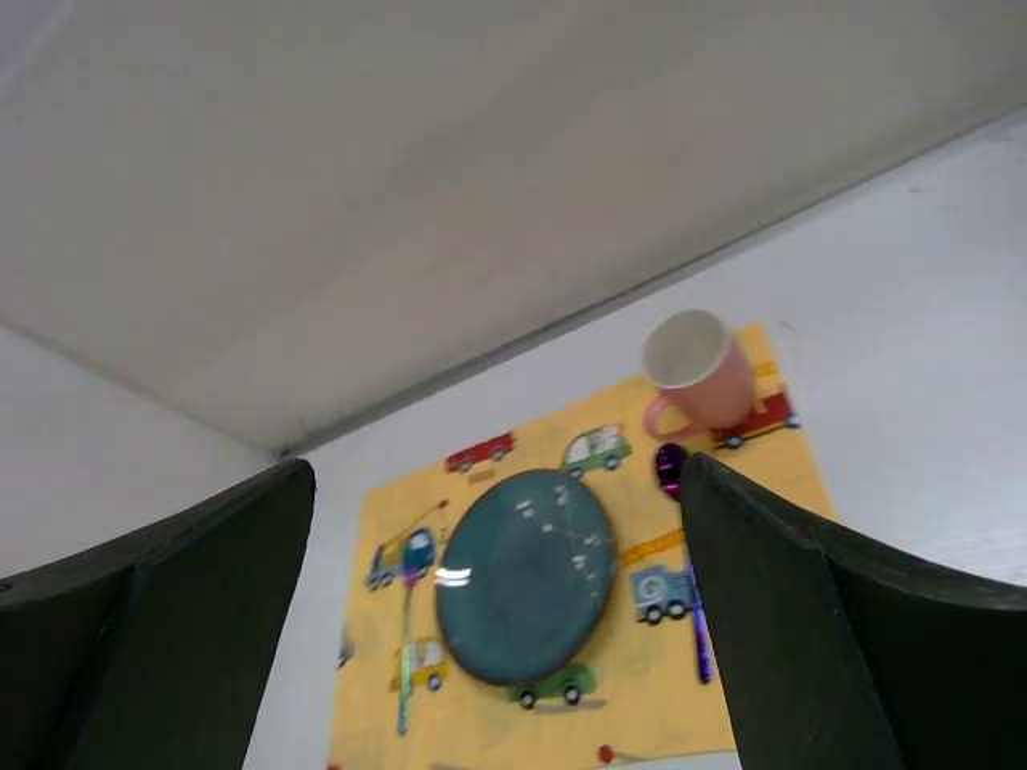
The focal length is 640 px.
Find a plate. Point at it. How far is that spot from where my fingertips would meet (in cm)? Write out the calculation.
Where the fingertips would meet: at (494, 471), depth: about 14.9 cm
Plate: at (527, 575), depth: about 63.0 cm
Ahead = object depth - fingertip depth = 63.0 - 14.9 = 48.1 cm
Right of the fingertips: about 1.6 cm
Down from the fingertips: about 16.5 cm
Distance = sqrt(ahead^2 + right^2 + down^2) = sqrt(48.1^2 + 1.6^2 + 16.5^2) = 50.9 cm
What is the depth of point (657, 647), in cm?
52.3
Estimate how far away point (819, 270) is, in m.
0.62
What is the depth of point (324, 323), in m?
0.84
